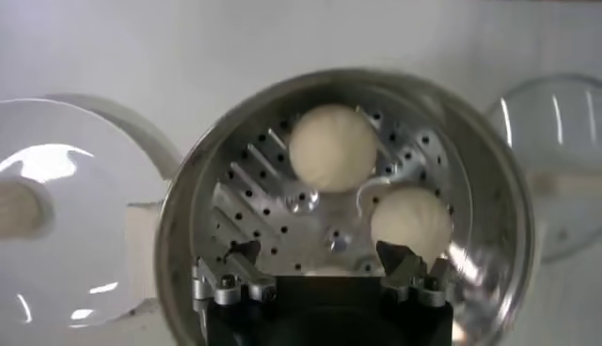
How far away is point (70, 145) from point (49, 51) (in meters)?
0.119

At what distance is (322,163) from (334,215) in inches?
3.17

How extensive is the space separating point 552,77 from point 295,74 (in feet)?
1.218

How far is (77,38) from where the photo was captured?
1.267 feet

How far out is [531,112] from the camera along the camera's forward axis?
1.468 ft

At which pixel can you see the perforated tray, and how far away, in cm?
(262, 194), 29.6 cm

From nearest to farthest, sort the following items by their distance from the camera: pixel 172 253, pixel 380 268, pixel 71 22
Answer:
pixel 172 253 → pixel 380 268 → pixel 71 22

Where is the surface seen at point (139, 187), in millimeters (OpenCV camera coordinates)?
(-223, 18, 415)

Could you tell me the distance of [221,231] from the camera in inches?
11.88

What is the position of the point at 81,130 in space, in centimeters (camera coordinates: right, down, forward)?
(-28.9, -5.7, 39.6)

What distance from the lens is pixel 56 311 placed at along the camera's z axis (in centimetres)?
44.8

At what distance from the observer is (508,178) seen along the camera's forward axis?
23.8cm

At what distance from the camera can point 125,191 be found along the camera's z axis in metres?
0.419

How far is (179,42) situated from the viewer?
0.395 metres

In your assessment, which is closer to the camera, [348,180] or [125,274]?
[348,180]

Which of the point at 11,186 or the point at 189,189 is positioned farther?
the point at 11,186

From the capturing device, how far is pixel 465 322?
0.285 metres

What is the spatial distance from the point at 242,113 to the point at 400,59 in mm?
296
